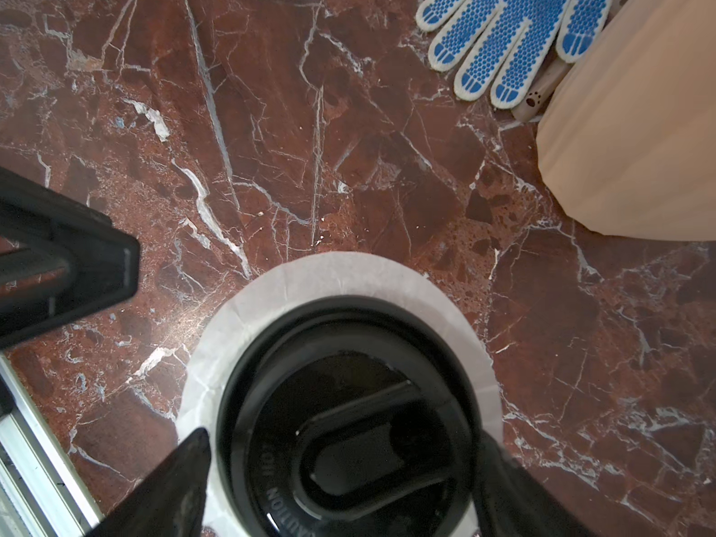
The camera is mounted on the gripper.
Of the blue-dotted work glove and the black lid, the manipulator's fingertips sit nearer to the black lid.
